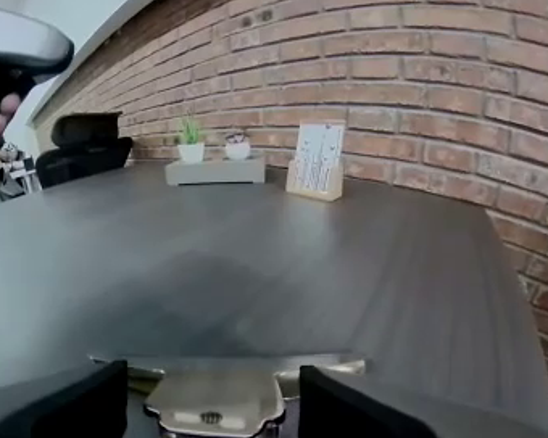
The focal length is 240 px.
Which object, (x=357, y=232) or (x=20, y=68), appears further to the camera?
(x=357, y=232)

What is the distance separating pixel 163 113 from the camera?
935 mm

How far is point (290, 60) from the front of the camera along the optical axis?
0.618 meters

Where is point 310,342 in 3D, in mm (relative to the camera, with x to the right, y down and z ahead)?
(28, 84, 160)

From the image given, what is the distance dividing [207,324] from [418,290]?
0.195 meters

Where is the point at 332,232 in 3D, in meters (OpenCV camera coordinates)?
(0.078, 0.017, 0.331)

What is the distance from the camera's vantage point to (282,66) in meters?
0.635

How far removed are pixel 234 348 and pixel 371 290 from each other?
13.6 cm

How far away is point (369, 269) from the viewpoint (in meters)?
0.252

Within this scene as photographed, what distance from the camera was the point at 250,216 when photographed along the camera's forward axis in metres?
0.376

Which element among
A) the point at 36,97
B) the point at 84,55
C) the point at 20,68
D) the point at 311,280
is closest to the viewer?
the point at 20,68

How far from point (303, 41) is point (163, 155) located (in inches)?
29.02

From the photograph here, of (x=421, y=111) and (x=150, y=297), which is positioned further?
(x=421, y=111)

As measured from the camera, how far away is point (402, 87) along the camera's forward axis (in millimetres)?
512

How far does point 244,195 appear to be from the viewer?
48.2 centimetres

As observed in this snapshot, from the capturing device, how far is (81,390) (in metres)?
0.043

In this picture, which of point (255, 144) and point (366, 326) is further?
point (255, 144)

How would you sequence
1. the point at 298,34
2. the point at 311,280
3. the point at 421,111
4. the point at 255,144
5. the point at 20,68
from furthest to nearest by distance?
1. the point at 255,144
2. the point at 298,34
3. the point at 421,111
4. the point at 311,280
5. the point at 20,68

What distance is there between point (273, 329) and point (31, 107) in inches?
139.95

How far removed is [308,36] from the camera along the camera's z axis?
0.573m

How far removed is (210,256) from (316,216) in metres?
0.188

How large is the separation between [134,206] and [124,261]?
0.221m

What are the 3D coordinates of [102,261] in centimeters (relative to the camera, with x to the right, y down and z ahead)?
(-19.8, 4.7, 23.6)
